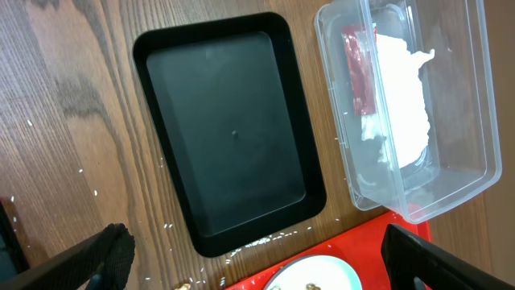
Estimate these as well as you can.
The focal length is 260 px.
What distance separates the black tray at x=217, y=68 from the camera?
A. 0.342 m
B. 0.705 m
A. 0.342 m

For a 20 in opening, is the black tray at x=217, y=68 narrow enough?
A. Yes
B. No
A. Yes

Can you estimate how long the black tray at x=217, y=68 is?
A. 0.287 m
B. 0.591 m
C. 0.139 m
A. 0.287 m

